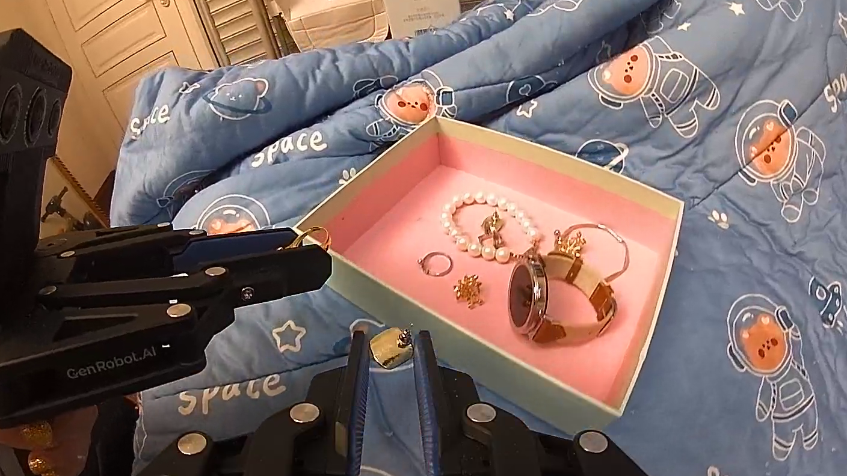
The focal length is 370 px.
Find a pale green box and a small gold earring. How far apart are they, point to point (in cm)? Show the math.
Pale green box: pixel (467, 345), depth ≈ 16.0 cm
Small gold earring: pixel (388, 350), depth ≈ 12.5 cm
Difference across the image ≈ 3.7 cm
Depth difference = 16.0 − 12.5 = 3.5 cm
Distance = √(difference across the image² + depth difference²) = √(3.7² + 3.5²) = 5.1 cm
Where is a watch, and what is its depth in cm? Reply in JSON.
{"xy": [545, 300], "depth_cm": 17.3}
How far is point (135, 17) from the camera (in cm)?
137.4
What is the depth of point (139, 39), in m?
1.471
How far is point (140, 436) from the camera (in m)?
0.179
